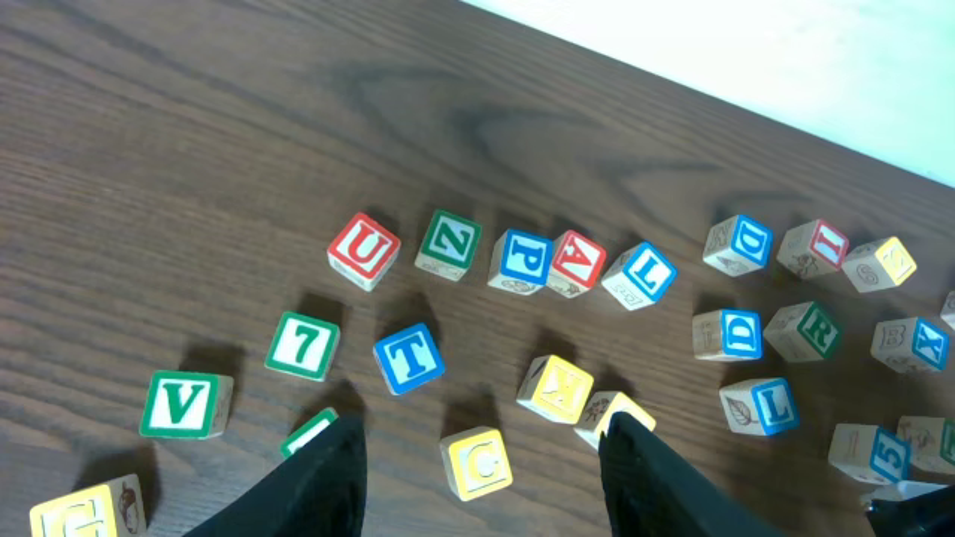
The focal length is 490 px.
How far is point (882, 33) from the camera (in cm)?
32.4
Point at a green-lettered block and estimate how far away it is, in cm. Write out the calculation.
Position in the image: (300, 357)
Edge pixels: (275, 338), (333, 355)
Size in pixels = √((333 − 275)² + (355 − 338)²) = 60 px
Physical size ≈ 3.1 cm
Depth = focal length × physical size ÷ size in pixels = 490 × 3.1 ÷ 60 = 25.3 cm
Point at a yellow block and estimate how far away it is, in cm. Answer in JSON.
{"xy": [78, 515], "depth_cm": 21.0}
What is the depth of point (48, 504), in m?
0.209
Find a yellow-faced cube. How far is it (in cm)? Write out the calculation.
Position in the image: (472, 448)
Edge pixels: (467, 430), (484, 495)
Size in pixels = √((484 − 467)² + (495 − 430)²) = 67 px
Physical size ≈ 3.4 cm
Depth = focal length × physical size ÷ size in pixels = 490 × 3.4 ÷ 67 = 24.9 cm
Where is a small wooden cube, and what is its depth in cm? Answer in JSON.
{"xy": [870, 454], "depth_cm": 31.7}
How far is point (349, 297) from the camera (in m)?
0.292
